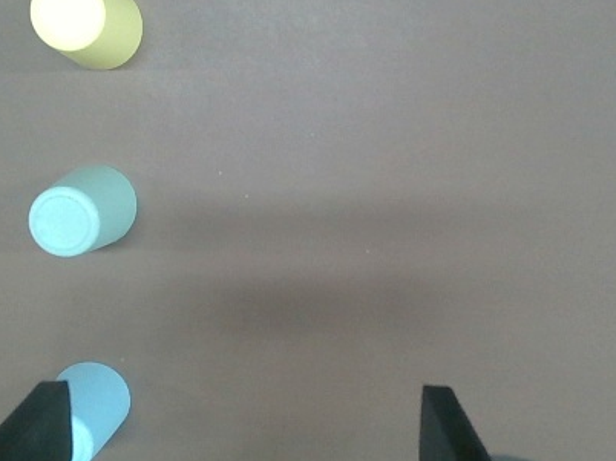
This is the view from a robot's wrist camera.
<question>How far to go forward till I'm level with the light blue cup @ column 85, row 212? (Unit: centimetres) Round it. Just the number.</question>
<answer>30</answer>
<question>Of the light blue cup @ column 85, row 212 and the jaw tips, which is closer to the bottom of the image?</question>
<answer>the jaw tips</answer>
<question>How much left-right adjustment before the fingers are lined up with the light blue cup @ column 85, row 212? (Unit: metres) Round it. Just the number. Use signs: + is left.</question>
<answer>0.15</answer>
